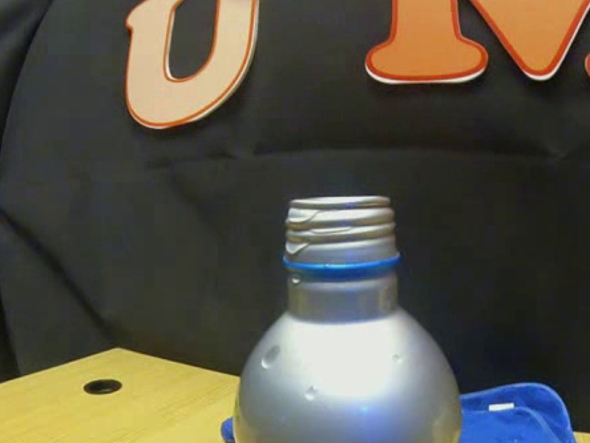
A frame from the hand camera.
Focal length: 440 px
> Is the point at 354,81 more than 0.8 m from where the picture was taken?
No.
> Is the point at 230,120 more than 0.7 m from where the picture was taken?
No.
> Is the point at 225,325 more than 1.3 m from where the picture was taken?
No.
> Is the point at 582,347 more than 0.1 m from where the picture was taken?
Yes.
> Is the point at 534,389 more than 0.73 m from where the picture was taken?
No.
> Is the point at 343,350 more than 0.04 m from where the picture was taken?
Yes.
